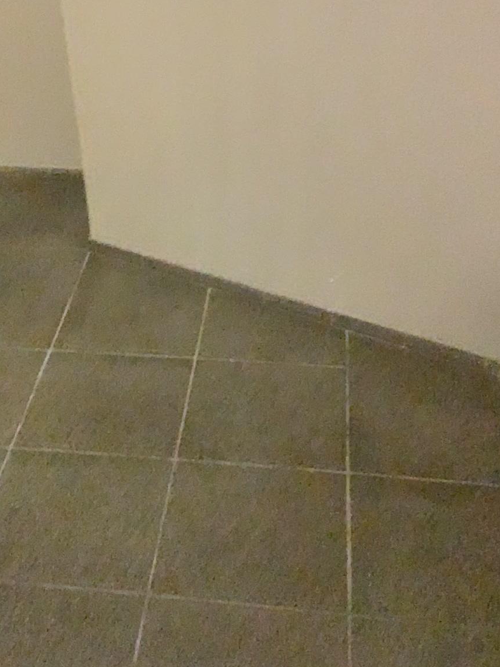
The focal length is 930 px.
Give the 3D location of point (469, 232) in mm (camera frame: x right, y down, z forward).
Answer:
(751, -345, 3250)

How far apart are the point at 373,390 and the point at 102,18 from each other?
1713 mm

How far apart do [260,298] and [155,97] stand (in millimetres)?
910

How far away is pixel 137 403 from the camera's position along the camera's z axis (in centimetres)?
337

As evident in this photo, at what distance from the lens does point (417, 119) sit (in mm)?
3100

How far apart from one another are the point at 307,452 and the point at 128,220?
4.54 ft

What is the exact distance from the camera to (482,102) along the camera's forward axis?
9.73ft

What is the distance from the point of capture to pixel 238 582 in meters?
2.76

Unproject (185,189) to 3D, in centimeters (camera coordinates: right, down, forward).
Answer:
(-26, -58, 374)

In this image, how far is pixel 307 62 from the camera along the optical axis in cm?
317

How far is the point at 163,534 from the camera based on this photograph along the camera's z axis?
290 centimetres

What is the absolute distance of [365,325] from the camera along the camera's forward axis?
12.0ft

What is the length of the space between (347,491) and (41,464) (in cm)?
102

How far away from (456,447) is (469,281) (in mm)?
599

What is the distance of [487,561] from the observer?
283cm

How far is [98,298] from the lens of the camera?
3.86 meters

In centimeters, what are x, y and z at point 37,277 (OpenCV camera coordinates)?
(-93, -25, 400)

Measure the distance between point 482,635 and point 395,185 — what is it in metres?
1.50
